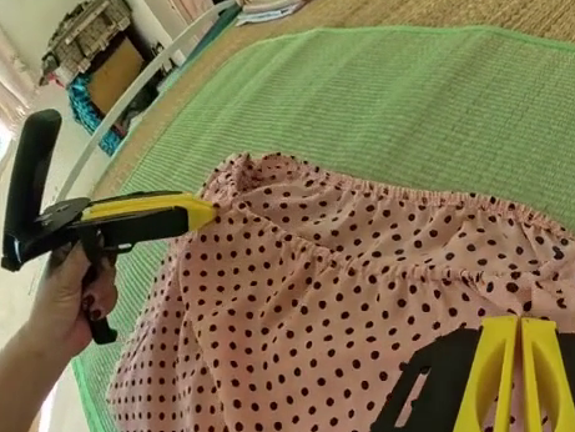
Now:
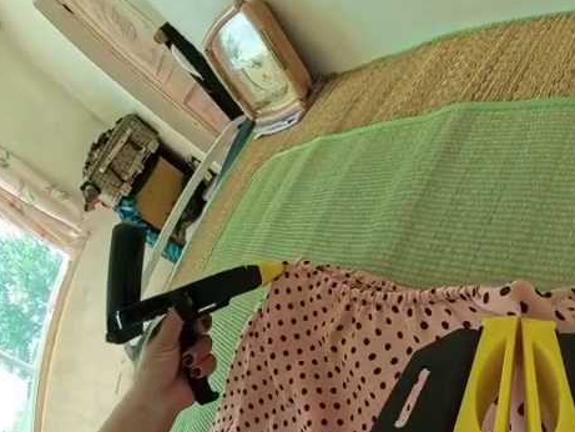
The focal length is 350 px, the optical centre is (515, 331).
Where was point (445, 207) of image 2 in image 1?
[460, 114]
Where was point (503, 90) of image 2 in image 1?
[534, 27]
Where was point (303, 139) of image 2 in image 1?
[296, 29]
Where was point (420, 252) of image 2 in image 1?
[426, 150]
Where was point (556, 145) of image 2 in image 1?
out of view
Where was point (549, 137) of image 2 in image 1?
out of view
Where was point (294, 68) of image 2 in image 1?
out of view
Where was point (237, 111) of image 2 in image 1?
out of view
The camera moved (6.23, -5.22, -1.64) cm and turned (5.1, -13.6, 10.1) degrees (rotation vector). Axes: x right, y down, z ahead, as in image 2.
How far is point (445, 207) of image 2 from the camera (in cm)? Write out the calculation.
In image 1: (460, 114)
Lens distortion: too large to triangulate
Estimated depth ≈ 36.3 cm
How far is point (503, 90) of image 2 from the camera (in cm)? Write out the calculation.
In image 1: (534, 27)
Lens distortion: too large to triangulate
Estimated depth ≈ 40.3 cm
